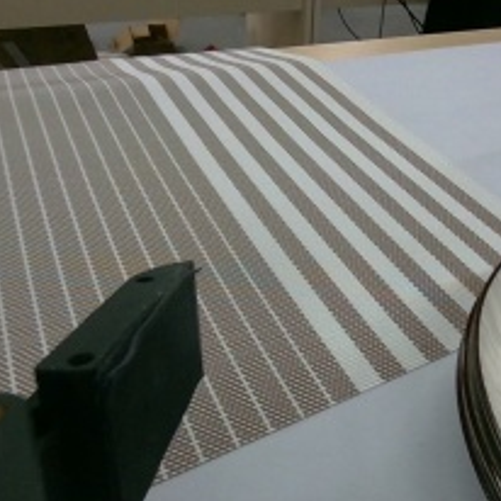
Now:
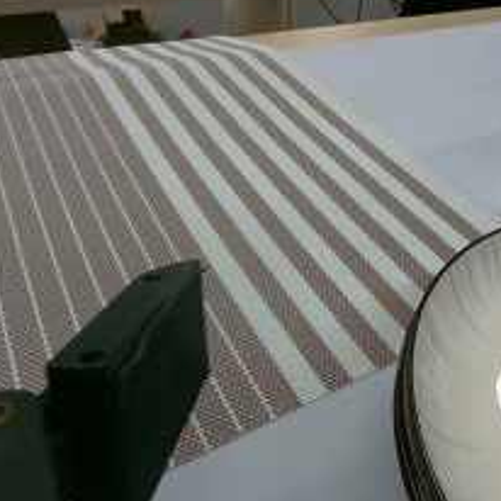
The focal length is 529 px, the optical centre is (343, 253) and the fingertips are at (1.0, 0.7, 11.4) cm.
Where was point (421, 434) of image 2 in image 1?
[492, 417]
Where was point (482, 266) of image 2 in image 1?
out of view
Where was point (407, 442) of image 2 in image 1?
[478, 422]
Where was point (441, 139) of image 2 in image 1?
[480, 149]
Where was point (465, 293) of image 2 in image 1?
out of view
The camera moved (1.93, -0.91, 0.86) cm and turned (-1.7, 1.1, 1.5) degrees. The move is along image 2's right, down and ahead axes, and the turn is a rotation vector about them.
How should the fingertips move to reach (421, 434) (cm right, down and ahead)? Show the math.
Same point in image 1: (492, 417)
Lens distortion: small
Corrected for the turn = (492, 417) rotated by (1.7, -1.1, -1.5) degrees = (484, 395)
Shift in x = 484 − 421 = 63 px
Pixels from centre = 484 − 343 = 141 px
Depth = (focal length × move right − pixels from centre × move ahead) / shift = (529 × 1.93 − 141 × 0.86) / 63 = (1020.97 − 121.26) / 63 = 899.71 / 63 = 14.3 cm
Right of the camera = (x − centre x) × depth / focal length = (421 − 343) × 14.3 / 529 = 2.1 cm
Down from the camera = (y − centre y) × depth / focal length = (434 − 253) × 14.3 / 529 = 4.9 cm
Offset = (right, down, depth) − fingertips = (2.1, 4.9, 14.3) − (1.0, 0.7, 11.4) = (1.1, 4.2, 2.9) cm
If I closed now, would that point be between the fingertips? no
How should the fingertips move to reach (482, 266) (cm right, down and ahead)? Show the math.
Same point in image 1: out of view, so can't triangulate
Depth by eye ≈ 20.5 cm
Right of the camera = (x − centre x) × depth / focal length = (482 − 343) × 20.5 / 529 = 5.4 cm
Down from the camera = (y − centre y) × depth / focal length = (266 − 253) × 20.5 / 529 = 0.5 cm
Offset = (right, down, depth) − fingertips = (5.4, 0.5, 20.5) − (1.0, 0.7, 11.4) = (4.4, -0.2, 9.1) cm
If I closed now, would that point be between the fingertips? no
